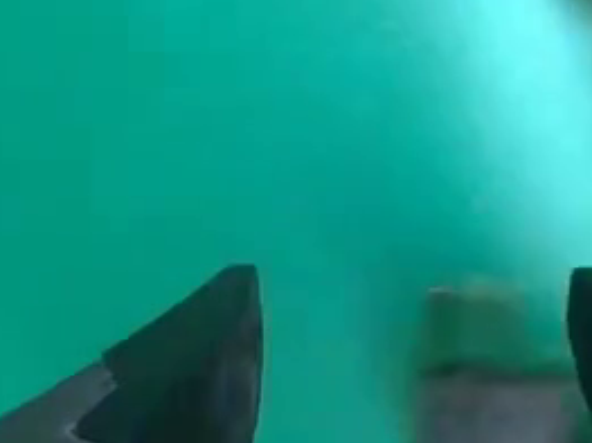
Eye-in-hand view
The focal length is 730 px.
Depth to the point at column 406, row 381, please. Answer in a sentence.
Answer:
It's roughly 25.5 cm from the lens.
distance from camera to the box at column 491, row 417? Answer in a sentence.
Answer:
The box at column 491, row 417 sits about 16.7 cm away.
I'd like the distance from the camera to the point at column 491, row 142. Tell me briefly.
Answer:
About 23.9 cm from the camera.
